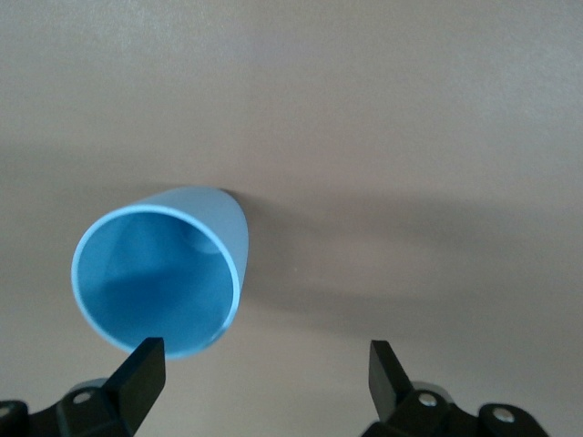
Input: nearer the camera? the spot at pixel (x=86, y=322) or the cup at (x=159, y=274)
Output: The cup at (x=159, y=274).
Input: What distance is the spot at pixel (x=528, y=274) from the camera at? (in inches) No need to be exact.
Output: 11 in.
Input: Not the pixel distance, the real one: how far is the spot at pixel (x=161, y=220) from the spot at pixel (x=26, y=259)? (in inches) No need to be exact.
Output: 5 in.
